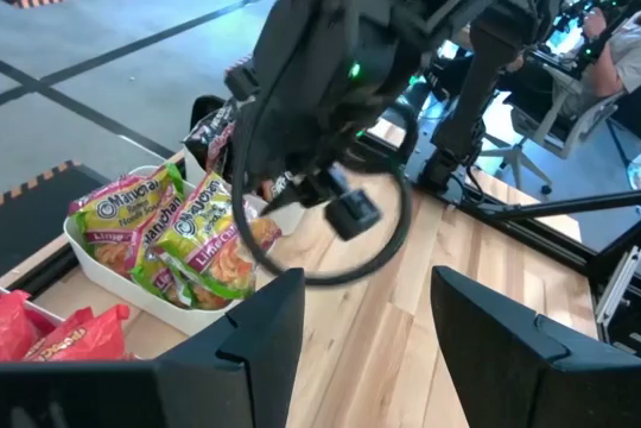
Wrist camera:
The remaining forward travel before the fingers are even with the red-orange packet seen at 91,340 is 13.0 cm.
Lining my fingers up with the red-orange packet seen at 91,340 takes a sideways move of 18.3 cm left.
From the hand camera's perspective, the red-orange packet seen at 91,340 is offset from the gripper centerline by 12.1 cm down.
